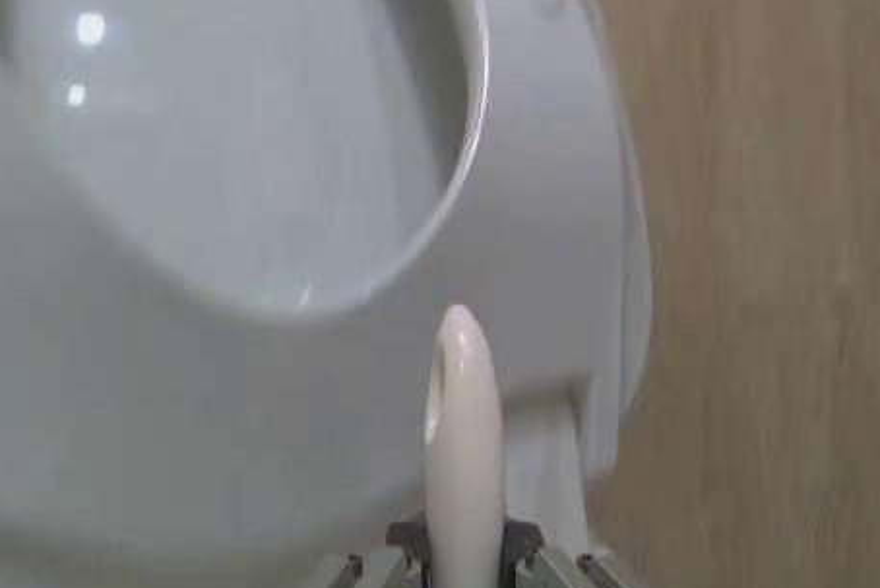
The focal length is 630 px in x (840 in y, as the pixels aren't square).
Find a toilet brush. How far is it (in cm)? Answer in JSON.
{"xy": [464, 451], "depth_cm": 18.1}
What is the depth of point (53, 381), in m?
0.178
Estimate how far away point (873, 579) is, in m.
0.515
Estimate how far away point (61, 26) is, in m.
0.257
